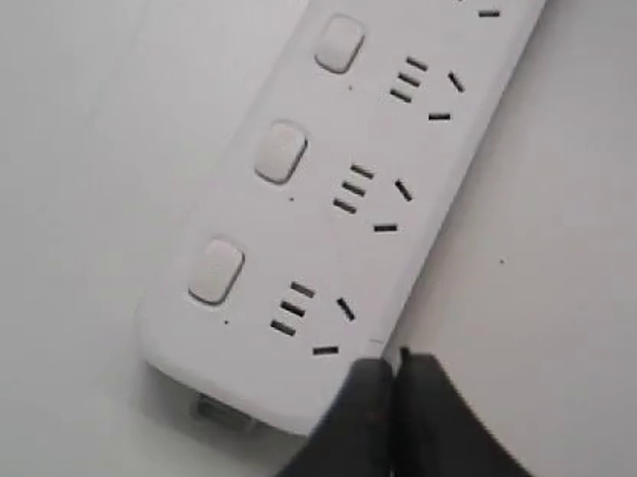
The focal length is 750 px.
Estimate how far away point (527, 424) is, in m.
0.254
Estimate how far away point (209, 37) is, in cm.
26.9
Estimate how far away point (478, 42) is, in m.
0.252
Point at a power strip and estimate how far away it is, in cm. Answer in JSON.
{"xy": [316, 222], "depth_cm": 23.0}
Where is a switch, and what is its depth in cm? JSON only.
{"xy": [339, 45], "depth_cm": 24.5}
